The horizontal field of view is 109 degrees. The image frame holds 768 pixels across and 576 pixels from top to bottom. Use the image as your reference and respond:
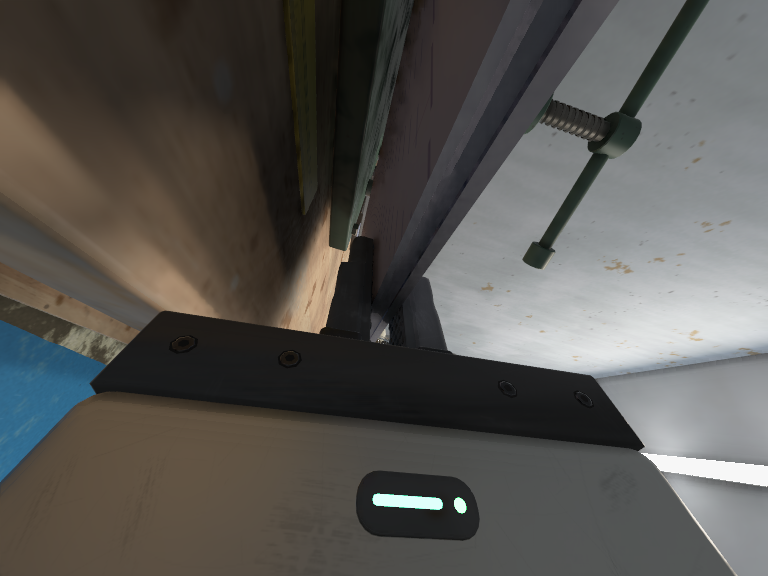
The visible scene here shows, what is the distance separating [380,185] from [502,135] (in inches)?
5.56

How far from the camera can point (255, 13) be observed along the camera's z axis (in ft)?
0.333

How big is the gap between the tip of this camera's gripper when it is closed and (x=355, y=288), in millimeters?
51

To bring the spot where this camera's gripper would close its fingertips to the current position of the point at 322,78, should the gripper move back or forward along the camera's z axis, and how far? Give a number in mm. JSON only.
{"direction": "forward", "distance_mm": 39}

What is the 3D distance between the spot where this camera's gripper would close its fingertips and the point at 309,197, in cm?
11.9

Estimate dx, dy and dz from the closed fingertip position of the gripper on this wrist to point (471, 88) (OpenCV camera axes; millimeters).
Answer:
(13, -9, -115)

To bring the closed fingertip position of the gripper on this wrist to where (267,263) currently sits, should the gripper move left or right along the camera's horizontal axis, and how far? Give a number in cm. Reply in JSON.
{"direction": "left", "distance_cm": 7.8}

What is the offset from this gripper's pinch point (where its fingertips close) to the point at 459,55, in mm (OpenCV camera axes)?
(14, -20, -107)

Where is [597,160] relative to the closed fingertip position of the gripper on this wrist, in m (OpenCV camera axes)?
(0.261, -0.137, 0.183)

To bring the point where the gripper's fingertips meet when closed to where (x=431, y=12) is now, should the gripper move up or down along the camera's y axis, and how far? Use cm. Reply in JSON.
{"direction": "up", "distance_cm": 6.8}

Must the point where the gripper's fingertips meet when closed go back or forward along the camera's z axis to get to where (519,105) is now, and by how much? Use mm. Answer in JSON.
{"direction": "back", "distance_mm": 114}

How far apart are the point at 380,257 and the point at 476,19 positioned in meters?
0.071

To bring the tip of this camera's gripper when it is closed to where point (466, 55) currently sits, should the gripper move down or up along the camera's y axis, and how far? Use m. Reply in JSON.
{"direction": "up", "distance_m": 0.017}

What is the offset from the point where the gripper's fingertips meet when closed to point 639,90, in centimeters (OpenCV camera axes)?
(28.1, -19.8, 14.9)

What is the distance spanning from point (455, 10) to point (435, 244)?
0.045 metres

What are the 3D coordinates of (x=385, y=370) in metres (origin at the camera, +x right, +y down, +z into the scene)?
(0.000, 0.018, 0.062)

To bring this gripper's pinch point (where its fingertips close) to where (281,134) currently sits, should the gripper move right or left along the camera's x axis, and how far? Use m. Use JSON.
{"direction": "left", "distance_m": 0.055}

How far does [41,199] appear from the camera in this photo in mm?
54

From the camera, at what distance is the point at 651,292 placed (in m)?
1.053

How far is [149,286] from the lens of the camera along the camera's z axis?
0.089 m
